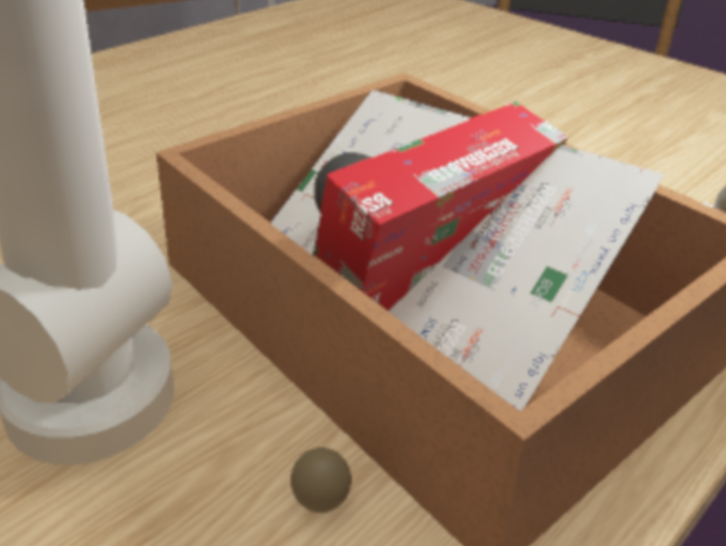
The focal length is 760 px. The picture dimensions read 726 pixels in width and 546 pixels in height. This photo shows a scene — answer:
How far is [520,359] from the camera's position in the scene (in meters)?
0.546

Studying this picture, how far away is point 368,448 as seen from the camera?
54.6cm

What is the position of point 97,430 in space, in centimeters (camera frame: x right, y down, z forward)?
(-17.8, 10.4, 51.5)

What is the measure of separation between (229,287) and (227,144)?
13.7 centimetres

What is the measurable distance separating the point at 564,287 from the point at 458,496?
172 millimetres

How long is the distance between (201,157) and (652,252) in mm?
395

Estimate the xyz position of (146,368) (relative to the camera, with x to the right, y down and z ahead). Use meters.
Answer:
(-0.158, 0.069, 0.557)

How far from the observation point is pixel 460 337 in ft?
1.881

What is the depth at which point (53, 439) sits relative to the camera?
0.511 m

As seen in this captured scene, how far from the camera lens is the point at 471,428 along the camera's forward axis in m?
0.442

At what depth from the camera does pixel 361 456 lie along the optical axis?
0.549 metres

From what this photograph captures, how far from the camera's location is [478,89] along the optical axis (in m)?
1.076

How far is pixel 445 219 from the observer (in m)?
0.568
